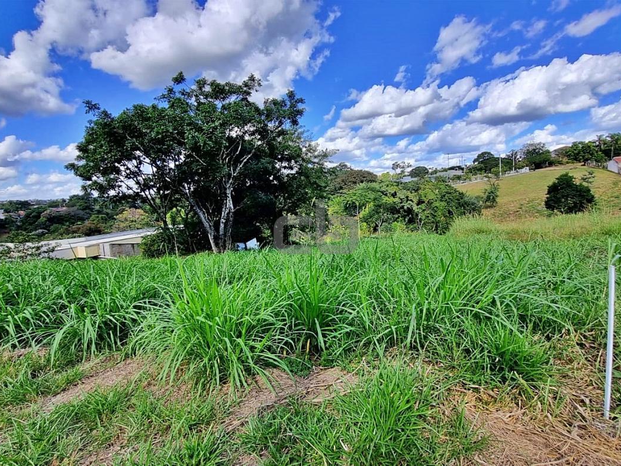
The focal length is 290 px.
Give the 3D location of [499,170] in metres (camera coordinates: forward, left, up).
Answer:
(43.86, -29.66, 9.81)

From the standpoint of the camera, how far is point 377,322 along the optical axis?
5.59ft

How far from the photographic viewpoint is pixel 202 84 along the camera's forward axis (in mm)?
11641

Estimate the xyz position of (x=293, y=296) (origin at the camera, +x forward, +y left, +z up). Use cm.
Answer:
(185, 10, -40)

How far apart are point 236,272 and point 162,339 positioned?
3.70ft

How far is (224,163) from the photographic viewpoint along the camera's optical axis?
11681 millimetres

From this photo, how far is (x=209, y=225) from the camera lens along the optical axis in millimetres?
13080

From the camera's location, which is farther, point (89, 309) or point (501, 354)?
point (89, 309)

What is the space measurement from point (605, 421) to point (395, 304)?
3.26ft

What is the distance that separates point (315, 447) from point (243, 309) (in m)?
0.82

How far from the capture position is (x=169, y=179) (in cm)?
1242

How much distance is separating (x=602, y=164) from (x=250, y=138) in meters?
47.7

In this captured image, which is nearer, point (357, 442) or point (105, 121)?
point (357, 442)

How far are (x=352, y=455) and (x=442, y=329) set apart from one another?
2.74ft

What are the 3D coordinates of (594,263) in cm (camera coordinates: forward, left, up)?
(243, -250, -27)

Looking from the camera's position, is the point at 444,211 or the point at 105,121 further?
the point at 444,211

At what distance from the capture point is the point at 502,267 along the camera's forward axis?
7.02 feet

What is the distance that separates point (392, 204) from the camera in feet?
47.3

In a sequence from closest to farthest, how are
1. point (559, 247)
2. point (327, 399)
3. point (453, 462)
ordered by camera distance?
point (453, 462) < point (327, 399) < point (559, 247)

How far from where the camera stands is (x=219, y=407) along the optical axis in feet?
4.49

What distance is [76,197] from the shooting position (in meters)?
28.9

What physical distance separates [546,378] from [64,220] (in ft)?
128

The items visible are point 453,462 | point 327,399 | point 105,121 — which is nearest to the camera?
point 453,462
